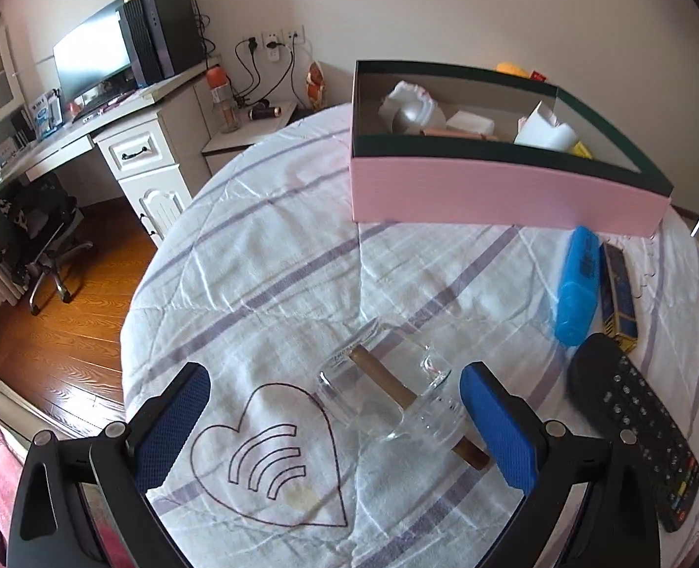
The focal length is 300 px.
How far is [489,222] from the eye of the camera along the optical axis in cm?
18.4

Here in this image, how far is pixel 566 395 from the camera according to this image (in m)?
0.109

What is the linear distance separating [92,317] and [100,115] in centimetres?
91.4

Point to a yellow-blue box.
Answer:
[619,293]

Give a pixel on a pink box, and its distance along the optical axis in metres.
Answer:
(501,195), 0.167 metres

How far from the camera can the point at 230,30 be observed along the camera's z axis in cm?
84.3

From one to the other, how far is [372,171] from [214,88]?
39.98 inches

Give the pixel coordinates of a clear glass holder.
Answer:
[388,396]

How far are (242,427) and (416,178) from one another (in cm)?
15.6

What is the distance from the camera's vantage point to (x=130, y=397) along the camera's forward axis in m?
0.118

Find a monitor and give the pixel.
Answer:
(89, 67)

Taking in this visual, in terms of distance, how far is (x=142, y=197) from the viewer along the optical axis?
2.873 ft

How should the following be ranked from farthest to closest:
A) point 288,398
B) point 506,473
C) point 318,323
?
1. point 318,323
2. point 288,398
3. point 506,473

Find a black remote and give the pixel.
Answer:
(656, 427)

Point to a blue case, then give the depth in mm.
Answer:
(577, 293), 130 mm

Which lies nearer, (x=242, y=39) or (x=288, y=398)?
(x=288, y=398)

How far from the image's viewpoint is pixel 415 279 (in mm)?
157

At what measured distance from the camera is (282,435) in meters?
0.109

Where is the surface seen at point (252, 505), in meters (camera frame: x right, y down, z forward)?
(-0.036, 0.087, 0.090)

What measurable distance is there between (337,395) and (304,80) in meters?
1.314

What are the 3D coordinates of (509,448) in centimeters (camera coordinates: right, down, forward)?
(4.6, 4.7, 6.8)

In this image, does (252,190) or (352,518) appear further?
(252,190)

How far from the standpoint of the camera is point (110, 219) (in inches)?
58.08
